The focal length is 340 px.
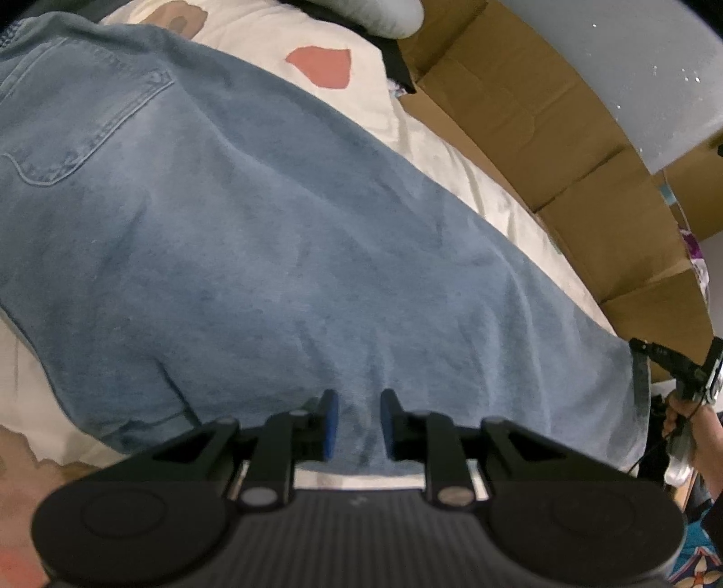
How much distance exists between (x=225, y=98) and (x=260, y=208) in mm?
111

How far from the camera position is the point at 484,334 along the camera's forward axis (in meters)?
0.286

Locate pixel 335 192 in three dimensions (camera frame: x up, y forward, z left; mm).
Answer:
(95, 255, 16)

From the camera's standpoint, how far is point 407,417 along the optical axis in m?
0.101

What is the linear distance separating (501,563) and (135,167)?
9.82 inches

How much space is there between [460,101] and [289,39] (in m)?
0.297

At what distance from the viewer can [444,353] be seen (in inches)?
10.16

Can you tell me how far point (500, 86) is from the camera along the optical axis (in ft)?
1.231

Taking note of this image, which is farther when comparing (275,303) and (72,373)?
(275,303)

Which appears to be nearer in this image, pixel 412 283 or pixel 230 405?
pixel 230 405

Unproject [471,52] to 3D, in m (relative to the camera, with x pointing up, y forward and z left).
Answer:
(0.377, 0.356, -0.170)

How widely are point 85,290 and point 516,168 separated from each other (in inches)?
22.21

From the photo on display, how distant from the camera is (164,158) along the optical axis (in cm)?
18.2

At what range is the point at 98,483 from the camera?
49 millimetres

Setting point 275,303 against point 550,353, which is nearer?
point 275,303

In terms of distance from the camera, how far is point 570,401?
0.328 metres

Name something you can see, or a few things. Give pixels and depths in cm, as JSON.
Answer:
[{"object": "cream bedspread", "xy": [407, 131], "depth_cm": 33.7}]

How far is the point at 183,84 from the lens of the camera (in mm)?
201
